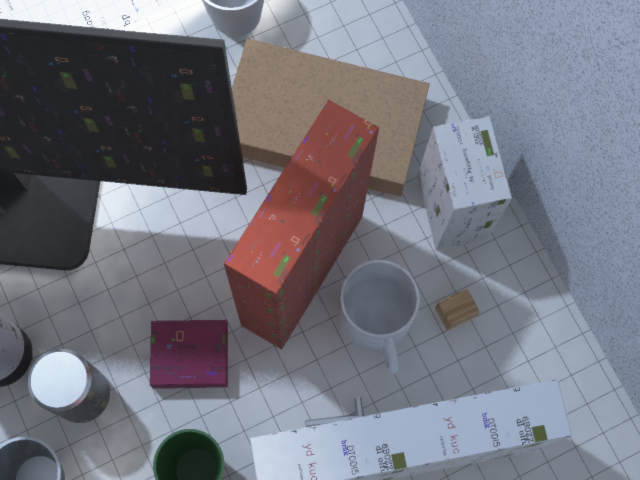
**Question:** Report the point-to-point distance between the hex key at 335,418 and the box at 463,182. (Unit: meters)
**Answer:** 0.309

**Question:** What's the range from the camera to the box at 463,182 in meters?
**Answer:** 1.129

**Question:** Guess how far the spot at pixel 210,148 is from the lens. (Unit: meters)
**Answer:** 1.044

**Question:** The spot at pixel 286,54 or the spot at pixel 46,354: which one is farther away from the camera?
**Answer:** spot at pixel 286,54

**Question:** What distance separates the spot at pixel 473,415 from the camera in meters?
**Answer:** 1.020

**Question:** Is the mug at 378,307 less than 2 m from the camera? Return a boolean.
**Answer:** true

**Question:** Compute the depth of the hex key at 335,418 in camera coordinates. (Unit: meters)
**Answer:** 1.214

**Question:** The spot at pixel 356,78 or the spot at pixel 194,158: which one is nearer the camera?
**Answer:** spot at pixel 194,158

